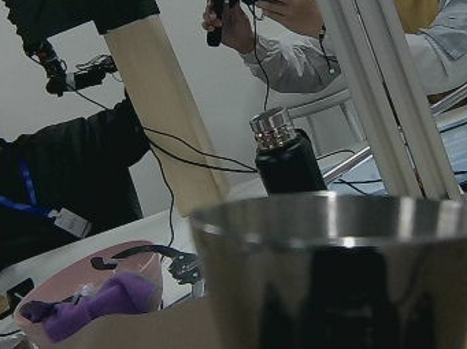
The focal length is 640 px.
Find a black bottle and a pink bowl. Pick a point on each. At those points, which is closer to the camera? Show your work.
Black bottle: pixel (288, 166), depth ≈ 73.7 cm
Pink bowl: pixel (69, 279), depth ≈ 91.2 cm
Comparison: 73.7 < 91.2
Answer: black bottle
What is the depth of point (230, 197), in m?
1.279
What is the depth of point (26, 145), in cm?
151.5
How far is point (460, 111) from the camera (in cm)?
118.9
